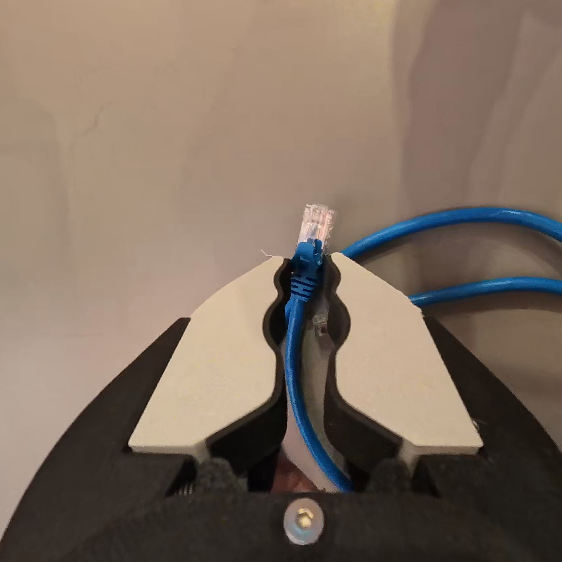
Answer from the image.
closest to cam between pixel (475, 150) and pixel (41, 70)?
Pixel (475, 150).
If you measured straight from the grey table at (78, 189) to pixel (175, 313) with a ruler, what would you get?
8.0 cm.
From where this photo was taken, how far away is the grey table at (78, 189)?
18.1 cm.
